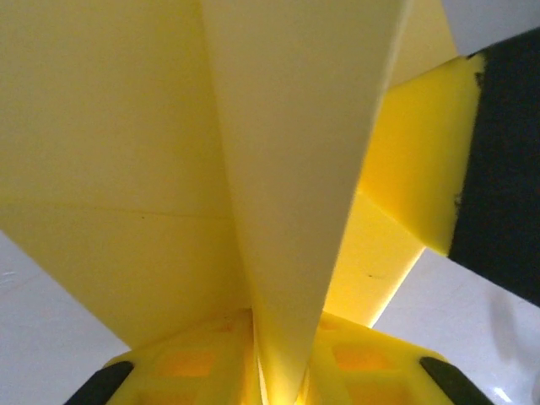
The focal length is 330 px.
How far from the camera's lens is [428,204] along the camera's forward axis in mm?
64

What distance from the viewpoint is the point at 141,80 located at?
2.94 inches

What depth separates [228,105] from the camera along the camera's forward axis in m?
0.076

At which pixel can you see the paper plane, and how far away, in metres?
[295,169], 0.072 metres

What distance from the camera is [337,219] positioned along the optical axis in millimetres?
73

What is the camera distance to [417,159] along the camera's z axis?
65mm

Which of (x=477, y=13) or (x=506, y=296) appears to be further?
(x=506, y=296)

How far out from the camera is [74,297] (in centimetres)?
8.6

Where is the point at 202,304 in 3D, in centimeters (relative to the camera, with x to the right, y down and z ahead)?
(-2.0, 3.0, 9.6)

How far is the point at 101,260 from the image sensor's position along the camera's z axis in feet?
0.277

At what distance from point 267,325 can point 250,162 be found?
0.040 meters

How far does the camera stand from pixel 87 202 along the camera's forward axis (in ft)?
0.259

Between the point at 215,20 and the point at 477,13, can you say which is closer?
the point at 215,20

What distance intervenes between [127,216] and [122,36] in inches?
1.62

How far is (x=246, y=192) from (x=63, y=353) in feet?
0.223

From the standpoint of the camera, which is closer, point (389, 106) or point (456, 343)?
point (389, 106)

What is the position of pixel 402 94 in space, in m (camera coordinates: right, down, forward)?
(0.027, -0.022, 0.067)

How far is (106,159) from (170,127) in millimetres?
17
